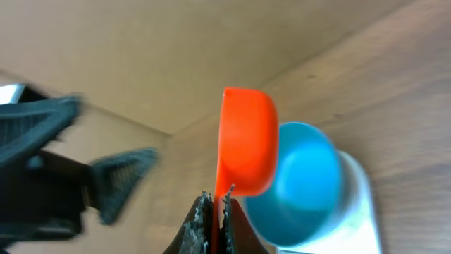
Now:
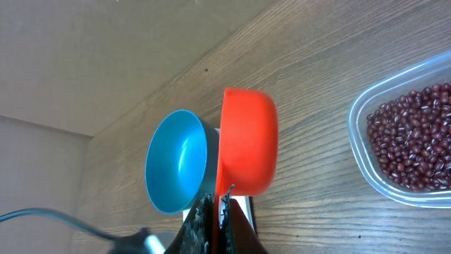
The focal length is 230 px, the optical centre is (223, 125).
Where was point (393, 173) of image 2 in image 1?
out of view
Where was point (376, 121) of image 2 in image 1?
out of view
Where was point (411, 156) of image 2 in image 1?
out of view
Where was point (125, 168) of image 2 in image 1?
[204, 173]
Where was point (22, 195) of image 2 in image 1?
hidden
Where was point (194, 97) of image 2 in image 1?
[295, 106]
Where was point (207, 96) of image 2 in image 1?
[313, 106]
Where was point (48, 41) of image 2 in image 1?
[154, 41]
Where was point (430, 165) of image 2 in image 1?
out of view
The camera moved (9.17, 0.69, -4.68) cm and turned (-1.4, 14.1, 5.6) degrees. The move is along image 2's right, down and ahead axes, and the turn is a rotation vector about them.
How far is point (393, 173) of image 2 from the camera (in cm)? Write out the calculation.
Same point in image 1: out of view, so can't triangulate
Depth by eye ~ 22.0 cm
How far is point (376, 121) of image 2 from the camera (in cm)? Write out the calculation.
Same point in image 1: out of view, so can't triangulate
Depth by eye ~ 23.9 cm
